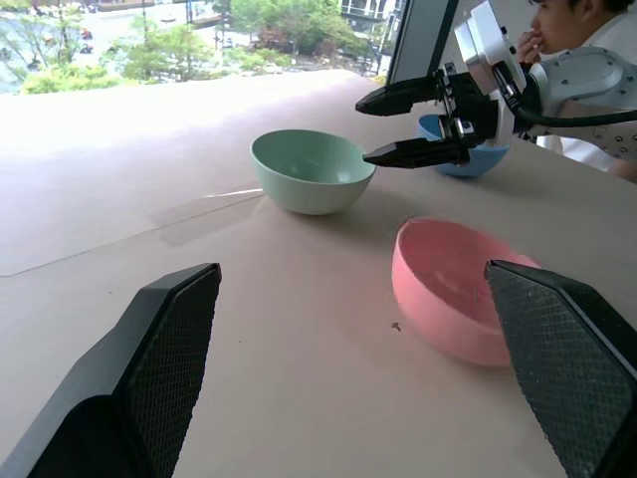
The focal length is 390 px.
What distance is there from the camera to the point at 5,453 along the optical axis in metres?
0.193

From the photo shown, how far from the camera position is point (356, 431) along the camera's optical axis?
22.7cm

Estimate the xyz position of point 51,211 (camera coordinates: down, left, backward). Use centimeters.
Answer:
(-2.6, 24.7, -35.8)

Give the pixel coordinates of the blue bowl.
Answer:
[482, 162]

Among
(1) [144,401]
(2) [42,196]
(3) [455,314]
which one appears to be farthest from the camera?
(2) [42,196]

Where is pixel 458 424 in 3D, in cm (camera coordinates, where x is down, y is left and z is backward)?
(11.4, -8.6, -23.8)

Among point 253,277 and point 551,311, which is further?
point 253,277

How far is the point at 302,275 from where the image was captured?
1.091 ft

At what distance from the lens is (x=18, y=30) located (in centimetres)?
71.7

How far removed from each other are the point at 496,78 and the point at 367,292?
192mm

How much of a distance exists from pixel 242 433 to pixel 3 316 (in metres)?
0.183

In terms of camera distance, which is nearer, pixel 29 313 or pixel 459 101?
pixel 29 313

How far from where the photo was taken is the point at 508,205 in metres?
0.498

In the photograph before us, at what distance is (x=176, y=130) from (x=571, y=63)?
46.5 centimetres

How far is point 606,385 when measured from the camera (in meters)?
0.061

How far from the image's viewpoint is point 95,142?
485 mm

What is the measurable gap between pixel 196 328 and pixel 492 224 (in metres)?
0.432

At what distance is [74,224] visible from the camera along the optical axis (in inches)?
13.67
